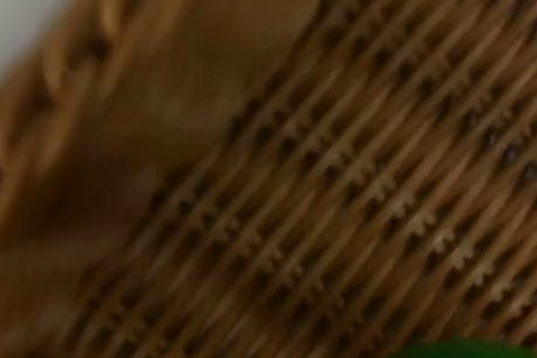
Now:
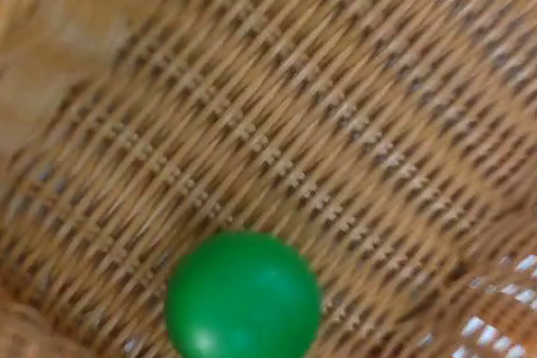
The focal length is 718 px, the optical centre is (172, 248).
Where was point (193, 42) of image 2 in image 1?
[339, 102]
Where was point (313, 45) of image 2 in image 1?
[521, 98]
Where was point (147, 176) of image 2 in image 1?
[276, 295]
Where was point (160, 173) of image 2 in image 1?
[296, 289]
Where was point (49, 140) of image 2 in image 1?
[135, 250]
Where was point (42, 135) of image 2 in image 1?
[125, 244]
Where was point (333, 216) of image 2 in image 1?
out of view
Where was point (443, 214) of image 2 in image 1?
out of view
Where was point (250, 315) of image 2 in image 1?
out of view
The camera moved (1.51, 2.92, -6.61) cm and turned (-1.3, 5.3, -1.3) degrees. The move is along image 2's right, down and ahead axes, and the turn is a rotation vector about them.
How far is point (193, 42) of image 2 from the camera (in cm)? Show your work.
Match in image 1: (339, 102)
Lens distortion: small
Without the rotation = (339, 102) rotated by (1.3, -5.3, 1.3) degrees = (274, 91)
Parallax in x = 274 - 193 = 81 px
Pixels from centre = 274 - 172 = 102 px
Depth = (focal length * move right - pixels from centre * move ahead) / parallax = (718 * 1.51 - 102 * (-6.61)) / 81 = (1084.18 - (-674.22)) / 81 = 1758.4 / 81 = 21.7 cm
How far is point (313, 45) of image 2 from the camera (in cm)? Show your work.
Match in image 1: (521, 98)
Lens distortion: small
Without the rotation = (521, 98) rotated by (1.3, -5.3, 1.3) degrees = (447, 94)
Parallax in x = 447 - 313 = 134 px
Pixels from centre = 447 - 172 = 275 px
Depth = (focal length * move right - pixels from centre * move ahead) / parallax = (718 * 1.51 - 275 * (-6.61)) / 134 = (1084.18 - (-1817.75)) / 134 = 2901.93 / 134 = 21.7 cm
